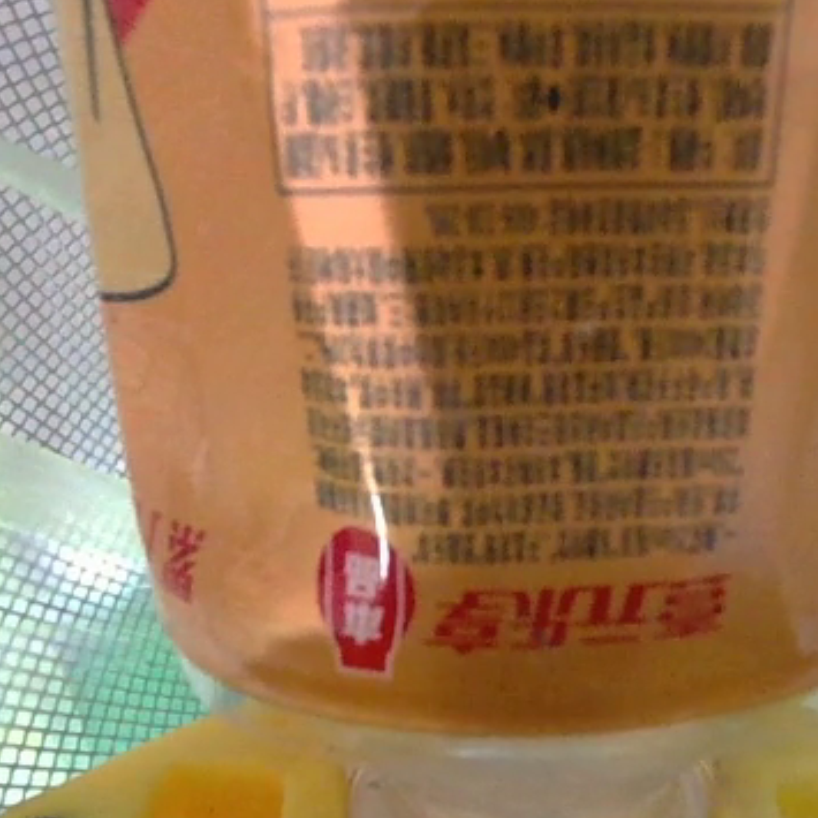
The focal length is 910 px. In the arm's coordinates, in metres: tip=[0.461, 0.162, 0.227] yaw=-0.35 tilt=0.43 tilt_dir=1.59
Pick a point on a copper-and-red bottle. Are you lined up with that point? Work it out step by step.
Copper-and-red bottle: at (524, 309)
Spot straight below the gripper: (531, 724)
Gap right in the picture ≈ 0.005 m
Gap up in the picture ≈ 0.042 m
Picture right, in the arm's axes = (cos(yaw), sin(yaw)) = (cos(-0.35), sin(-0.35)) = (0.939, -0.343)
Picture up, in the arm's axes = (-sin(yaw), cos(yaw)) = (0.343, 0.939)
Move = gap right * picture right + gap up * picture up = 0.005 * (0.939, -0.343) + 0.042 * (0.343, 0.939) = (0.019, 0.038) m
Target = tip + move = (0.461, 0.162) + (0.019, 0.038) = (0.480, 0.200) m
Length of the move = sqrt(0.019^2 + 0.038^2) = 0.042 m
Lined up (within 0.02 m)? 0.042 >= 0.02, so no
